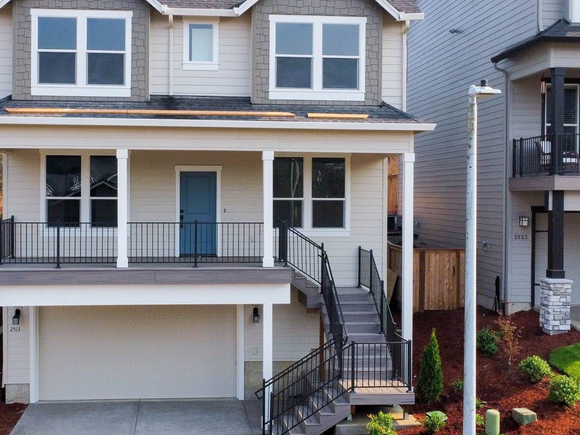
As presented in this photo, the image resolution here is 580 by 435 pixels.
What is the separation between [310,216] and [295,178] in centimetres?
92

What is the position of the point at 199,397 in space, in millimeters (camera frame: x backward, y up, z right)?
(-14041, -3980, -2023)

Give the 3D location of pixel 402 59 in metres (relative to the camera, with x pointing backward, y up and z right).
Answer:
(-14.91, 3.65, 2.56)

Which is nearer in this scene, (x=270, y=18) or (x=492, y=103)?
(x=270, y=18)

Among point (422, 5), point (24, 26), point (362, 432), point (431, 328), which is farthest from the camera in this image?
point (422, 5)

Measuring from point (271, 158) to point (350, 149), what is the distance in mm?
1647

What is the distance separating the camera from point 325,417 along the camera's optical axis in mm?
10677

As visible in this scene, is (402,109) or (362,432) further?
(402,109)

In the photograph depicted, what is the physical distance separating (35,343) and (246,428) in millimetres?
4944

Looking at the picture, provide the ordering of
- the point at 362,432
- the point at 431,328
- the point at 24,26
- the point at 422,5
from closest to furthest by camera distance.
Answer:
1. the point at 362,432
2. the point at 24,26
3. the point at 431,328
4. the point at 422,5

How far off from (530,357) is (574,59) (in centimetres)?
667

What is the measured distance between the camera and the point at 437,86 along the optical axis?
69.2ft

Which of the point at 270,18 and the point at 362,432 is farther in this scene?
the point at 270,18

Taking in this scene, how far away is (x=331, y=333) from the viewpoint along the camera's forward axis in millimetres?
12285

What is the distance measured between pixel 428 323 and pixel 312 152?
5771 millimetres

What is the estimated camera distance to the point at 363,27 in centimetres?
1427

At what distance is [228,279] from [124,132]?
3418mm

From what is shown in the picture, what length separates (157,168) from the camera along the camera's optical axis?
13.9 m

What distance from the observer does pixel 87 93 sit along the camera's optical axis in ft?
43.7

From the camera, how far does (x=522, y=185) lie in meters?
15.4

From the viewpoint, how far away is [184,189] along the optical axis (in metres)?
14.1

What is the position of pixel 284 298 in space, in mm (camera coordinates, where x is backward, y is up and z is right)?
(-12218, -1543, -117)

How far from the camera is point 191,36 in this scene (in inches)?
555
